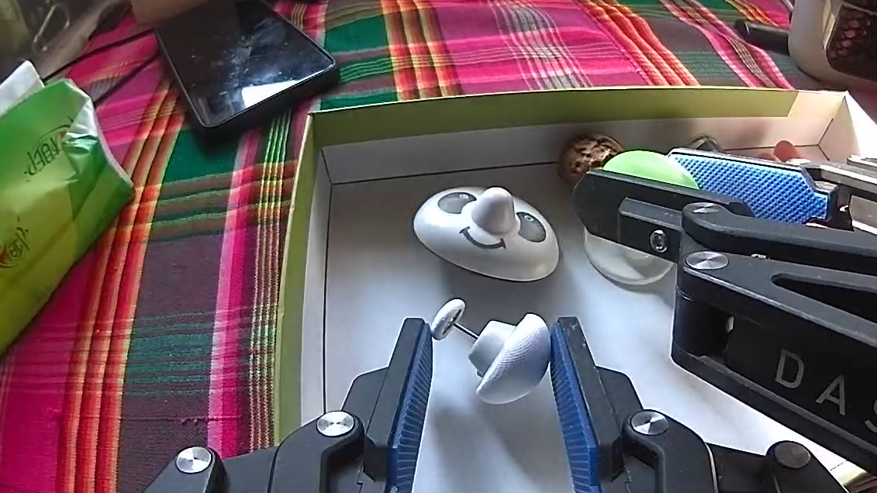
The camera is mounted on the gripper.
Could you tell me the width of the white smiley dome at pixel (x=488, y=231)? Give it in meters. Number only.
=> 0.026
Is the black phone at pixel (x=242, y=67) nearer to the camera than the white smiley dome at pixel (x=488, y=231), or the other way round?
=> white smiley dome
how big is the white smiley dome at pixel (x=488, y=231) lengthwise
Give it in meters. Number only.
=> 0.044
